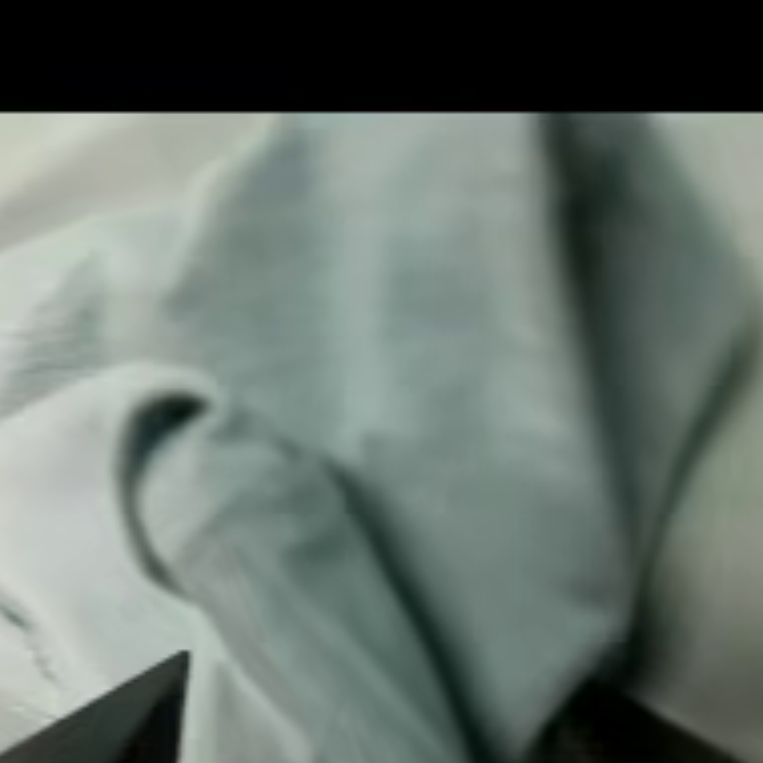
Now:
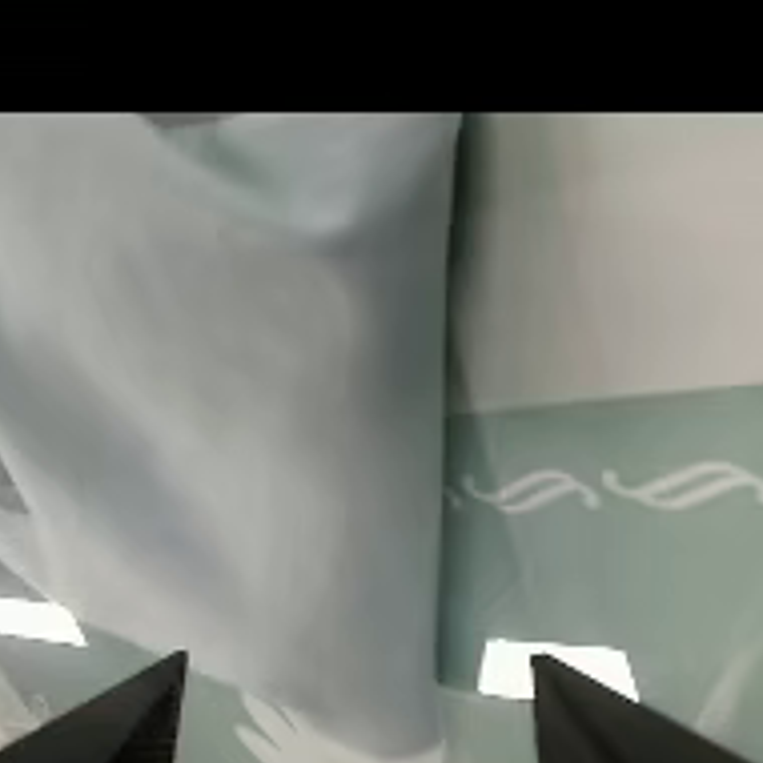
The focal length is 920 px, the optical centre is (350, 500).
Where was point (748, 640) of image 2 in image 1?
out of view
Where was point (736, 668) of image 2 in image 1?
out of view
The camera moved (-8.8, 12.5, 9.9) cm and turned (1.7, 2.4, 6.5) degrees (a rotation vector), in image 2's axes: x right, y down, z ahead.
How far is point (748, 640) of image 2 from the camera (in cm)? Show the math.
Match in image 1: out of view, so can't triangulate
Depth by eye ≈ 18.9 cm
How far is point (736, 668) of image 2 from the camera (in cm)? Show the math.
Match in image 1: out of view, so can't triangulate
Depth by eye ≈ 19.3 cm
